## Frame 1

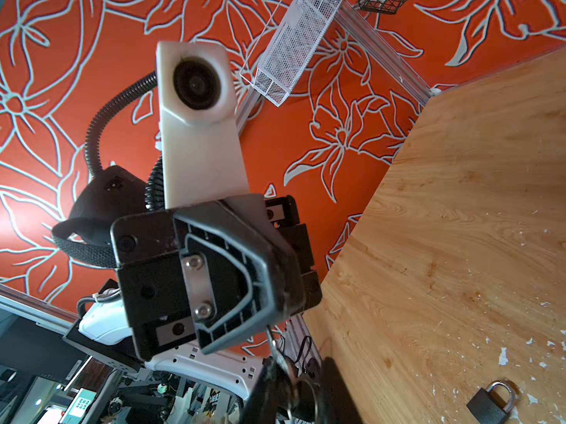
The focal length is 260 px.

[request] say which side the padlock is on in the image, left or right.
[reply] right
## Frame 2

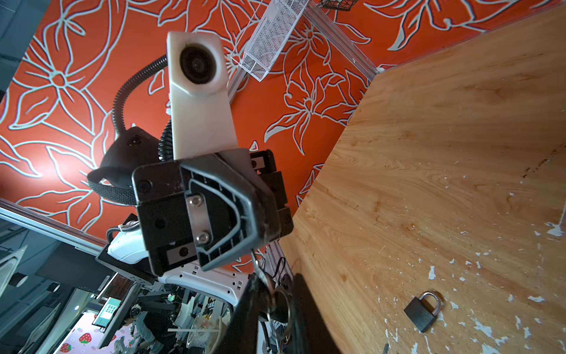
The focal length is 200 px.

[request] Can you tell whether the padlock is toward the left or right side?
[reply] right
